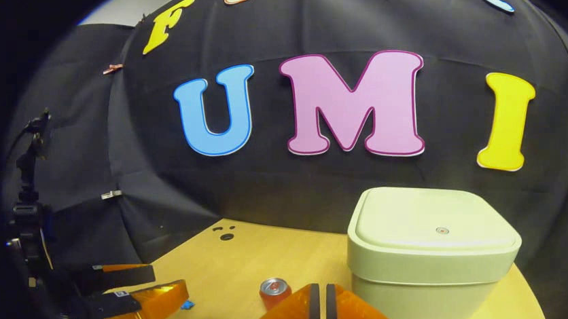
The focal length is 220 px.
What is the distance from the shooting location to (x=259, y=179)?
68.8 centimetres

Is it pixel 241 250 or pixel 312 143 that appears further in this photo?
pixel 241 250

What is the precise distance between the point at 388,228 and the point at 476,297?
147mm

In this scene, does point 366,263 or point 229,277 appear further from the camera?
point 229,277

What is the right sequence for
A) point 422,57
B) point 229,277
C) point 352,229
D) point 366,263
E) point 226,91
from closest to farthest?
point 366,263, point 352,229, point 422,57, point 229,277, point 226,91

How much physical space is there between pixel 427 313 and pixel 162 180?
3.405 ft

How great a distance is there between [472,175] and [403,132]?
0.230m

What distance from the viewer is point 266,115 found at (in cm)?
59.5

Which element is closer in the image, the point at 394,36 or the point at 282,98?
the point at 394,36

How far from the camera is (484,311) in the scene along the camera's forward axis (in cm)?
19.1

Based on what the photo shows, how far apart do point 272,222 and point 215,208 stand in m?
0.261

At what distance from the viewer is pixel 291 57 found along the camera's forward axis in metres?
0.516

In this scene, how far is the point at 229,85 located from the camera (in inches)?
23.51

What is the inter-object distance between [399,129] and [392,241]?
1.244 feet

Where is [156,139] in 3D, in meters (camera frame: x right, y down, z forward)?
(-0.538, -0.118, 0.806)

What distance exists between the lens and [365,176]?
54.1cm

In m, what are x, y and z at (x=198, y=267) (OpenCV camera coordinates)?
(-0.286, 0.363, 0.571)

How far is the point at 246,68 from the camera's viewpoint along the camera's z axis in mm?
568

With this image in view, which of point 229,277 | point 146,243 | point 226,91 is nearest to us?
point 229,277

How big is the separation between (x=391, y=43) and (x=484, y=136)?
342mm

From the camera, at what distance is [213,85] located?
61.8 cm

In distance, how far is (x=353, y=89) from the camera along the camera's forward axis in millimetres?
480

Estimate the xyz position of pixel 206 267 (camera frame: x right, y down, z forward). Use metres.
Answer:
(-0.256, 0.360, 0.573)
